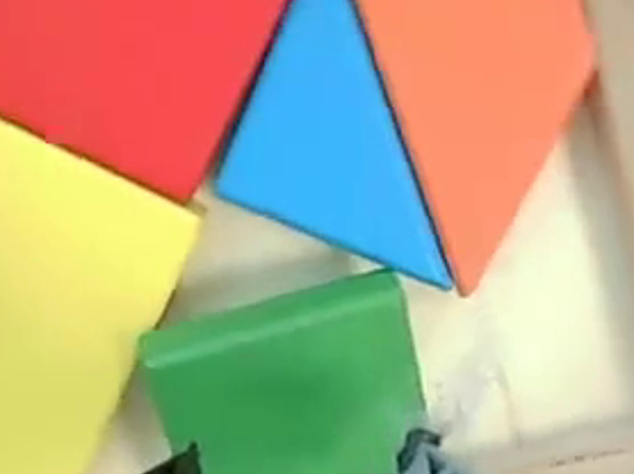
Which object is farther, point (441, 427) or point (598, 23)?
point (441, 427)

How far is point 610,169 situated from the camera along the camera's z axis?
13.8 centimetres

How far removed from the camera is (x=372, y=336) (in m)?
0.13

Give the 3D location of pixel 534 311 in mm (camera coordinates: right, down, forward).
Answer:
(30, 10, 144)

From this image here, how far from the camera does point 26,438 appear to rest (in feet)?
0.46

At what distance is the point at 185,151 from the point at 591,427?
0.07 metres

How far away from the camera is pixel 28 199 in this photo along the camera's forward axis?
5.11 inches

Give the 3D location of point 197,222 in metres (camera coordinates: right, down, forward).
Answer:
(-0.015, -0.002, 0.131)

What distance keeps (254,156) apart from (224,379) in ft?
0.10

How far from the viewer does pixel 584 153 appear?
13.8cm

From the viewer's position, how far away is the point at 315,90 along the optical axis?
12.7 centimetres

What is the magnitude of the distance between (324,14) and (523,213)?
38mm

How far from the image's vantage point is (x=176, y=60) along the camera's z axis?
126 mm

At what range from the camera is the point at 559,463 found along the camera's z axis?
0.14 m

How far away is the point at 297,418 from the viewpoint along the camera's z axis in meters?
0.13

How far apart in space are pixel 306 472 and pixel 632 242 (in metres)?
0.05

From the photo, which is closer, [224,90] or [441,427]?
[224,90]

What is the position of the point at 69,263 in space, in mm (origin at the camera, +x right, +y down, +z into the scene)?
(-32, 3, 132)
